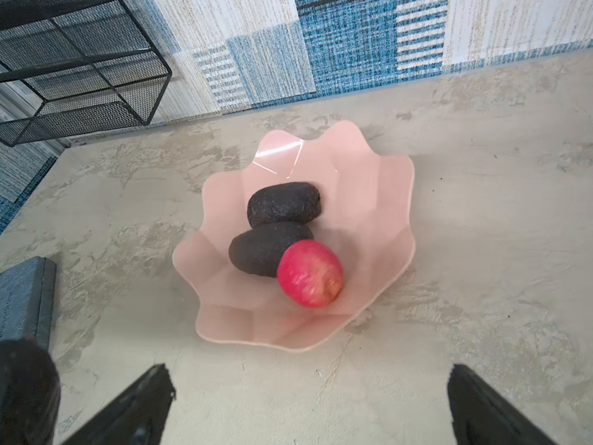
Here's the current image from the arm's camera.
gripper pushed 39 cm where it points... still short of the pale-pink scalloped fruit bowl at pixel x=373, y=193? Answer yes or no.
No
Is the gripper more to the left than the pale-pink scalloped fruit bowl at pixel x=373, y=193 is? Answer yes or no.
Yes
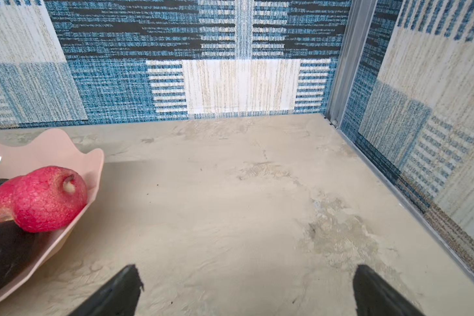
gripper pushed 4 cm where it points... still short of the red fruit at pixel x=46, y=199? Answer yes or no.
Yes
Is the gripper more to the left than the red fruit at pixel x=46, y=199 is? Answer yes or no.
No
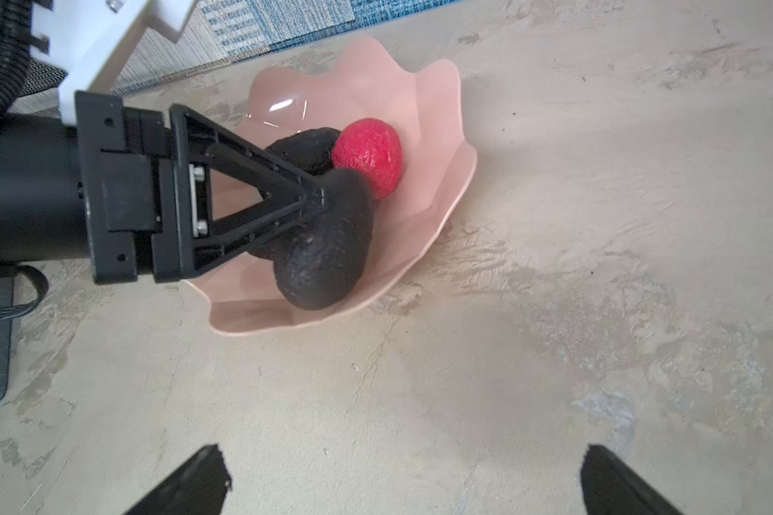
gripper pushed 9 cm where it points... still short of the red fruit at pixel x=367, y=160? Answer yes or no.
Yes
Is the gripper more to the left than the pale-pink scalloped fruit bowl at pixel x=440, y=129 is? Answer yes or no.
Yes
